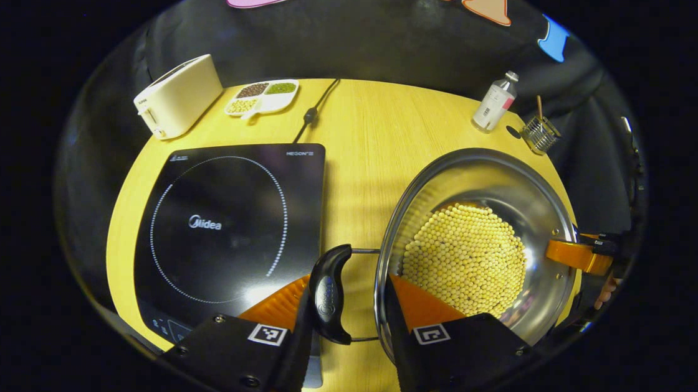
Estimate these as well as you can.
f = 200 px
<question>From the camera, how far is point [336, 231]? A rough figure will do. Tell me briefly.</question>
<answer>23 centimeters from the camera.</answer>
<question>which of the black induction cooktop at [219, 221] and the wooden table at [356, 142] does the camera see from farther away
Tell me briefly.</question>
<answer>The wooden table.</answer>
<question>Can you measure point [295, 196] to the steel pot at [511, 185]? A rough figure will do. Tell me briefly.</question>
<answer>Roughly 25 centimeters.</answer>
